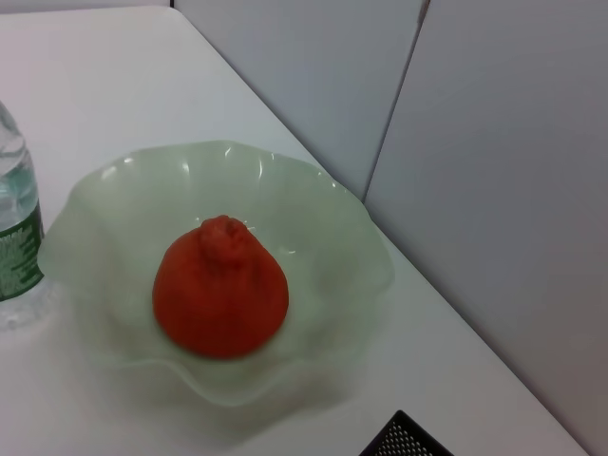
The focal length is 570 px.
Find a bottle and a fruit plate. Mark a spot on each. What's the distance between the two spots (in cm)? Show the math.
Bottle: pixel (20, 208), depth ~ 30.9 cm
Fruit plate: pixel (125, 213), depth ~ 40.4 cm
Difference across the image ~ 2.5 cm
Depth difference = 40.4 - 30.9 = 9.5 cm
Straight-line distance = sqrt(difference across the image**2 + depth difference**2) = sqrt(2.5**2 + 9.5**2) = 9.8 cm
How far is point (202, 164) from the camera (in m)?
0.433
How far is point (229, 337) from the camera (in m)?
0.347
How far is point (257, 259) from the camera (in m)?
0.361
